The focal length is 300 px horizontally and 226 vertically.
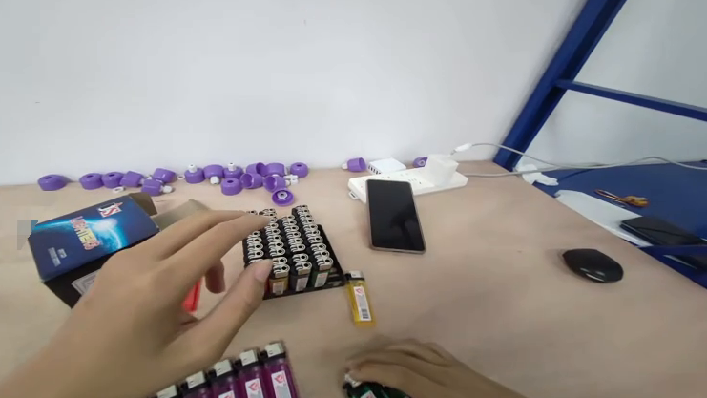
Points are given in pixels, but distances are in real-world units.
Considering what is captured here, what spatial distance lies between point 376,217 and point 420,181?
0.16m

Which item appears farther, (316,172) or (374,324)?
(316,172)

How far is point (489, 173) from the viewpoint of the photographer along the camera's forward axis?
0.72m

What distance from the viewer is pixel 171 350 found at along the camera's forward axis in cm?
14.4

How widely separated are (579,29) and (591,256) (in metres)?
0.48

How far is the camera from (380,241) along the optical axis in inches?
18.67

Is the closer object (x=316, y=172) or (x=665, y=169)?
(x=316, y=172)

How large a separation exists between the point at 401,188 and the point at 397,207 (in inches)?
1.98

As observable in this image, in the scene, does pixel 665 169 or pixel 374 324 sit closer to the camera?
pixel 374 324

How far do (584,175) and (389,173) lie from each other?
1.913 ft

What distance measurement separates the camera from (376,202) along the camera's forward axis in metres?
0.52

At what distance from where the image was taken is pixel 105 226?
33.2cm

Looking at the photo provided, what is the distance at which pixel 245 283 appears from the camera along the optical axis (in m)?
0.17

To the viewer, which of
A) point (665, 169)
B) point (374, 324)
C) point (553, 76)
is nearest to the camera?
point (374, 324)

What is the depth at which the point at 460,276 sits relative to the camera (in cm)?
45.0

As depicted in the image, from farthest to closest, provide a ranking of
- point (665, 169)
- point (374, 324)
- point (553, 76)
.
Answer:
point (665, 169), point (553, 76), point (374, 324)

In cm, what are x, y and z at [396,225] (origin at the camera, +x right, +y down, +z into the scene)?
(6.1, 4.8, 49.1)

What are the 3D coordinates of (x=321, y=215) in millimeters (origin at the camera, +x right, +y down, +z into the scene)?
(-56, 34, 513)

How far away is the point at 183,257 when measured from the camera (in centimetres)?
13.8

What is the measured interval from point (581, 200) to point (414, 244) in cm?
48.1

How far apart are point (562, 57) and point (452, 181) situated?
1.176 ft

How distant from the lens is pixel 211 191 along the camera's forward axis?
528mm

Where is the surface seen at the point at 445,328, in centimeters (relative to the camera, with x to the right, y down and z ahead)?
(9.2, 17.5, 38.2)
